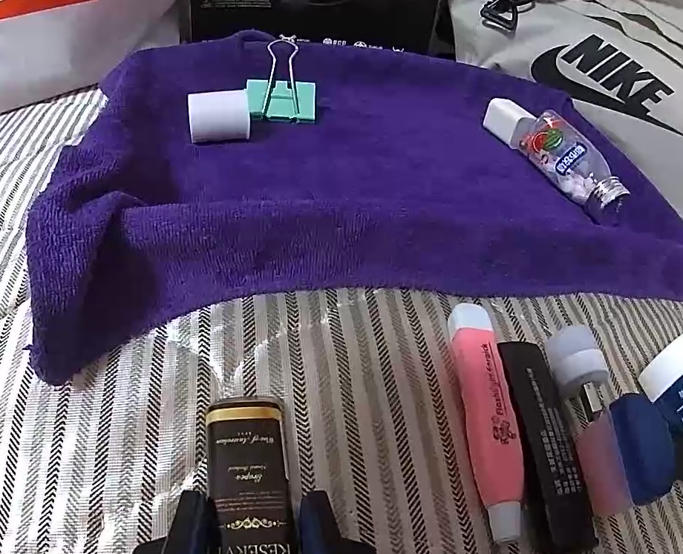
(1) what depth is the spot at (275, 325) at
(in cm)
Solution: 16.0cm.
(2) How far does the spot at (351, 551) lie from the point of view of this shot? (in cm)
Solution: 8.0cm.
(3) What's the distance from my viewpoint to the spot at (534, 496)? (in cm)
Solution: 12.6cm.
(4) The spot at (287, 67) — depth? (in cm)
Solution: 26.8cm.
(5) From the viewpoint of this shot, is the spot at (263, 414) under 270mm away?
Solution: Yep.
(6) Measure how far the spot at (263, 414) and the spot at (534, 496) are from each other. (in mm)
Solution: 92mm.
